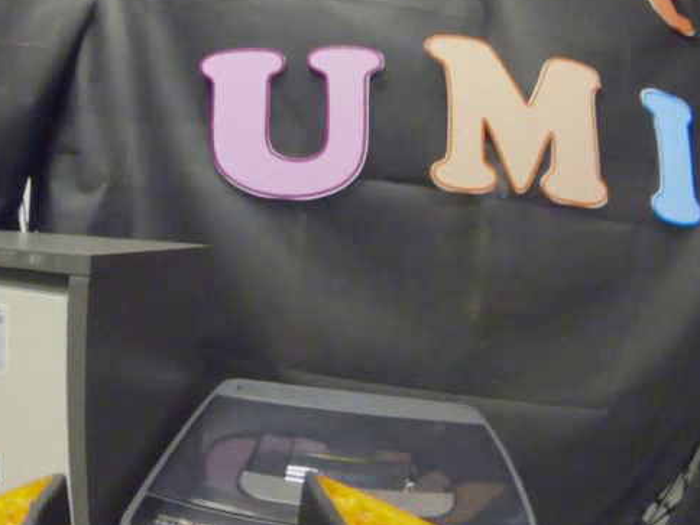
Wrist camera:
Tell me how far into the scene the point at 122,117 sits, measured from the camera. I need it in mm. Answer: approximately 727 mm
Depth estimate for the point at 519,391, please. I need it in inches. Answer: approximately 30.3 in
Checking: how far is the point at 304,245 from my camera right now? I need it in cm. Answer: approximately 77.2 cm
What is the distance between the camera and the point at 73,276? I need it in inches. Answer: approximately 9.7 in
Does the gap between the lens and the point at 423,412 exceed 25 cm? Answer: yes
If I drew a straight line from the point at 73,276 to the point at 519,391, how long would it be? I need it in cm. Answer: approximately 74.3 cm
